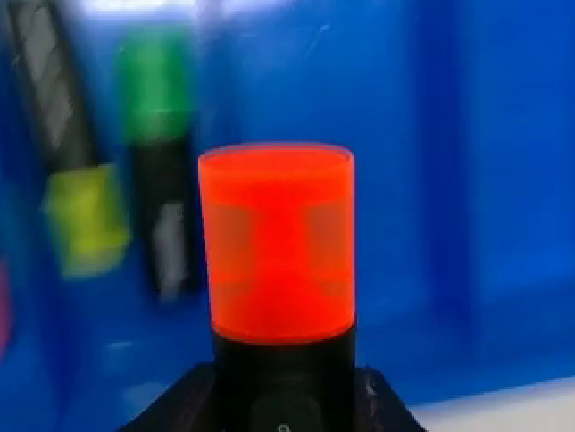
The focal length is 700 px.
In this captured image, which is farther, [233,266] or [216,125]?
[216,125]

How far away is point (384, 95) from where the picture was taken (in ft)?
0.99

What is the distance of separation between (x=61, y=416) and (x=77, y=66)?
130 millimetres

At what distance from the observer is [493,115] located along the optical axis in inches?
12.27

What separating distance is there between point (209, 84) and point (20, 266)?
0.10m

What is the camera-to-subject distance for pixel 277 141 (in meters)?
0.30

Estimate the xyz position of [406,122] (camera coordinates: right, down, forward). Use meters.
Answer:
(0.051, -0.040, 0.306)

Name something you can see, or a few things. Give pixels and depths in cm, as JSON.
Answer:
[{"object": "orange cap", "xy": [275, 240], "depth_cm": 11.5}]

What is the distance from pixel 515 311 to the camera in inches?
12.21

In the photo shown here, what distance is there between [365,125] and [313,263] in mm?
194

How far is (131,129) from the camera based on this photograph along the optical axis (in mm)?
276

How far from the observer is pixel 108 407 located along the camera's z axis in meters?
0.26

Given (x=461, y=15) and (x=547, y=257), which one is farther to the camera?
(x=547, y=257)

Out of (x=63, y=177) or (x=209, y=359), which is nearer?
(x=63, y=177)

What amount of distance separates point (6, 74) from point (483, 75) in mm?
192

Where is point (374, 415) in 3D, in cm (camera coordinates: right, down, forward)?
(1.4, 3.2, 11.1)

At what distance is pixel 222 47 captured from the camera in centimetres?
28.8

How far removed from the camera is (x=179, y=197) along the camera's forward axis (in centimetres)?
28.0
